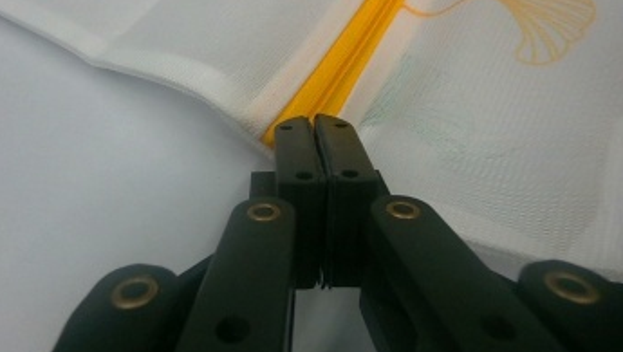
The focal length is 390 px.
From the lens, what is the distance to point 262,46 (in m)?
0.13

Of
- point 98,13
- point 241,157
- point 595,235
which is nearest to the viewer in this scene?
point 595,235

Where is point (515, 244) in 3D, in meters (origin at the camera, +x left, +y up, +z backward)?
(-0.046, -0.016, -0.093)

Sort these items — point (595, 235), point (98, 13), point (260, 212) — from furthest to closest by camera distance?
point (98, 13) > point (595, 235) > point (260, 212)

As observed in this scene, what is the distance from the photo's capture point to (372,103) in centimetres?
11.8

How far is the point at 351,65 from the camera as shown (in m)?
0.12

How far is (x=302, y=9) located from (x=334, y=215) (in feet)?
0.28

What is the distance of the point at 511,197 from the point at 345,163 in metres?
0.06

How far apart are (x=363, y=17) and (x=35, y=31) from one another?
0.12 metres

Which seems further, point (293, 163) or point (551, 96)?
point (551, 96)

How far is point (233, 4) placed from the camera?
137mm

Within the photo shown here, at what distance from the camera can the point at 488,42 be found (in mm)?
133

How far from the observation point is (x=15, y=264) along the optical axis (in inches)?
3.99

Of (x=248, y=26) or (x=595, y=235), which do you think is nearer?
(x=595, y=235)

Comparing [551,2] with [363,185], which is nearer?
[363,185]

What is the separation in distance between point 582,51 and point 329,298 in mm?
117

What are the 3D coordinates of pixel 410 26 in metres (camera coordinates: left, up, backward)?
(-0.034, 0.052, -0.136)

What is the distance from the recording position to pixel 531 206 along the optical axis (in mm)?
106

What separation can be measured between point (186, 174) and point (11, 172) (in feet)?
0.18

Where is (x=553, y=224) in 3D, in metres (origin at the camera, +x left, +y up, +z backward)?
(-0.056, -0.011, -0.095)

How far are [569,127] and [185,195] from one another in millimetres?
115

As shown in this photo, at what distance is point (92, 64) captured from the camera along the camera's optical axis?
12.7cm

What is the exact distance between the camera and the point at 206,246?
10.5 centimetres
